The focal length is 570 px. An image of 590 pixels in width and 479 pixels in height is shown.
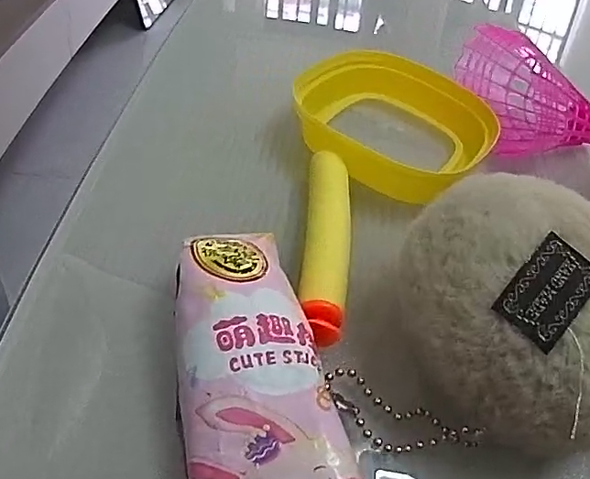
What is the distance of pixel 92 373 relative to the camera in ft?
0.437

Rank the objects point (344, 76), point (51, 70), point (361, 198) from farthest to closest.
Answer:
point (51, 70) > point (344, 76) > point (361, 198)

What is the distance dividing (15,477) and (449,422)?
110mm

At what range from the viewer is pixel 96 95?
1.523 metres

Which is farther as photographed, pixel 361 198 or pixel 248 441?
pixel 361 198

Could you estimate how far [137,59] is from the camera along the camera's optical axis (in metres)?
1.687

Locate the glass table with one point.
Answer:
(85, 379)

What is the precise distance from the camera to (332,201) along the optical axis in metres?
0.168

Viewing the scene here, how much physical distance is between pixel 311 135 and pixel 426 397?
0.096 metres

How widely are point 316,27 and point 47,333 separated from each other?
216 millimetres

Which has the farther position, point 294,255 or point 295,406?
point 294,255

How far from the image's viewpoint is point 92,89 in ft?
5.059

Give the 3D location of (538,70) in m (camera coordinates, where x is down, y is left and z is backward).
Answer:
(-0.069, -0.098, -0.203)

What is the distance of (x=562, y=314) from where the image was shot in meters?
0.111

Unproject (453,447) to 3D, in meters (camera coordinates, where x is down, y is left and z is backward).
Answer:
(0.051, -0.042, -0.134)

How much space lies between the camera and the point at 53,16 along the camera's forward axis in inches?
45.79

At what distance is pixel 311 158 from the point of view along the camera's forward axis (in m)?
0.187

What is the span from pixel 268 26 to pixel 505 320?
21.5 centimetres
